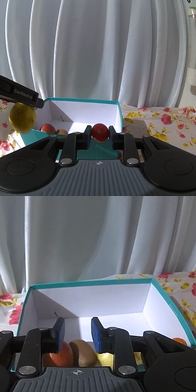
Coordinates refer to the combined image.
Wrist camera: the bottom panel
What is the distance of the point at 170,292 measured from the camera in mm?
529

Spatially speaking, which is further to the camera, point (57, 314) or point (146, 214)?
point (146, 214)

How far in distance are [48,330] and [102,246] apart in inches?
17.34

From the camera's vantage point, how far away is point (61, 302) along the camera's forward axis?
38.9 centimetres

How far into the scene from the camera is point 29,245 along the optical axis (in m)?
0.384

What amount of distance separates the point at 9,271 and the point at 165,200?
0.519 metres

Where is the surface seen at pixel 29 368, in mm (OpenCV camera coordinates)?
(-27, 32, 61)

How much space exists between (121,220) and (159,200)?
14.4cm

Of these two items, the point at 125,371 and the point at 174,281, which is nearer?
the point at 125,371

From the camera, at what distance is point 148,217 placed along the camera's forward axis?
1.550ft

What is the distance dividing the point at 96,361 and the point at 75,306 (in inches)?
5.79

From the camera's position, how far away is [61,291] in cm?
36.9

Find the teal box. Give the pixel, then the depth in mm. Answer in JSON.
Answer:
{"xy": [173, 305], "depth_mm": 315}

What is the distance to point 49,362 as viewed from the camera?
26.3 centimetres

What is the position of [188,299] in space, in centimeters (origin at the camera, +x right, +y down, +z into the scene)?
(30.3, 2.5, 50.6)

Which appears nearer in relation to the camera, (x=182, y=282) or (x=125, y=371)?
(x=125, y=371)

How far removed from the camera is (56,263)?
476 millimetres

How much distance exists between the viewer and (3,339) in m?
0.080

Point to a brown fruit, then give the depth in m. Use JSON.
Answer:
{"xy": [84, 352], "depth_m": 0.306}
